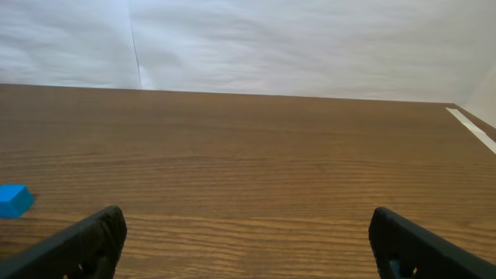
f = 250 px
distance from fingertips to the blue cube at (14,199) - 32.7 centimetres
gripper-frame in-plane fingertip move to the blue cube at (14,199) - left 26.8 centimetres, down 12.0 centimetres
